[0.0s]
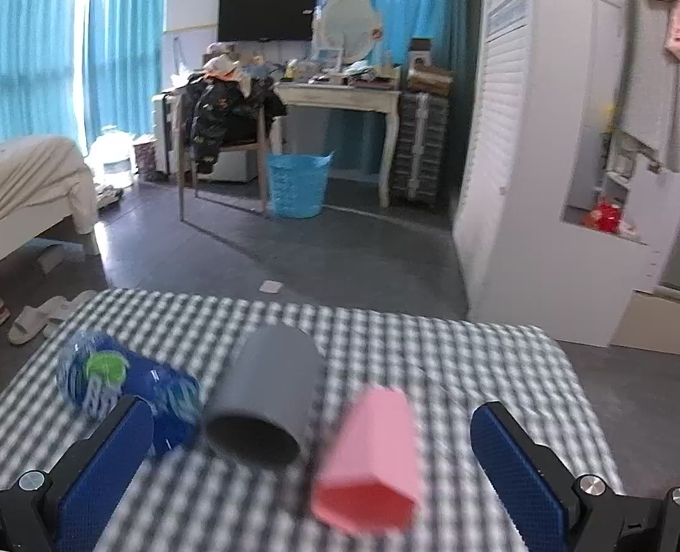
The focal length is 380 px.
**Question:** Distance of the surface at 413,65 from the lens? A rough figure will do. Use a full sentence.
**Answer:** The range from the camera to the surface at 413,65 is 2.0 meters.

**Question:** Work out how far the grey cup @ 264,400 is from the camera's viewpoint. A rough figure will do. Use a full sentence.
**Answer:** The grey cup @ 264,400 lies at roughly 0.2 meters from the camera.

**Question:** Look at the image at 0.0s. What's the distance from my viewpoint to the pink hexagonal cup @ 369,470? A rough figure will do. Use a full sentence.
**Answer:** Measured from the camera, the pink hexagonal cup @ 369,470 is 0.2 meters away.

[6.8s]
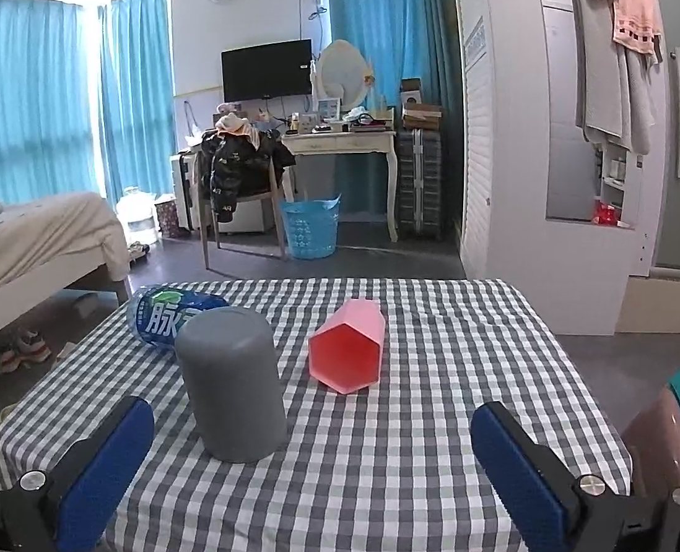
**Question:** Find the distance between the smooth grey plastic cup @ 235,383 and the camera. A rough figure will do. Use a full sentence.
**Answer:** Seen from the camera, the smooth grey plastic cup @ 235,383 lies at a depth of 0.2 meters.

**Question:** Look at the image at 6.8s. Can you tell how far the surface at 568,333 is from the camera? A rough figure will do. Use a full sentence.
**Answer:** The distance between the lens and the surface at 568,333 is 1.3 meters.

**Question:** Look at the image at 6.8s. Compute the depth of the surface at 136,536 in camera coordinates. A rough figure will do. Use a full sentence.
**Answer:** The depth at the surface at 136,536 is 0.2 meters.

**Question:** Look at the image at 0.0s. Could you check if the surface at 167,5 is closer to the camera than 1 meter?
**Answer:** No.

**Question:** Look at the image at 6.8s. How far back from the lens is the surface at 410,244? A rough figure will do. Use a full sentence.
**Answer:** The camera sees the surface at 410,244 at a depth of 2.4 meters.

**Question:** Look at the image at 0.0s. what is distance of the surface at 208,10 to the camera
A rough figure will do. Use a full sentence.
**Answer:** The depth at the surface at 208,10 is 2.3 meters.

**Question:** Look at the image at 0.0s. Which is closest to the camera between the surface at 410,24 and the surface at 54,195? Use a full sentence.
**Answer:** Between the surface at 54,195 and the surface at 410,24, the nearer to the camera turns out to be the surface at 54,195.

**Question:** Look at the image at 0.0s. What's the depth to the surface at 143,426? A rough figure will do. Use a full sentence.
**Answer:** The z-distance from the camera to the surface at 143,426 is 0.1 meters.

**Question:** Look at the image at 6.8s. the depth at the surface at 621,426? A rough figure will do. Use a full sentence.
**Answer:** Relative to the camera, the surface at 621,426 sits at a depth of 0.8 meters.

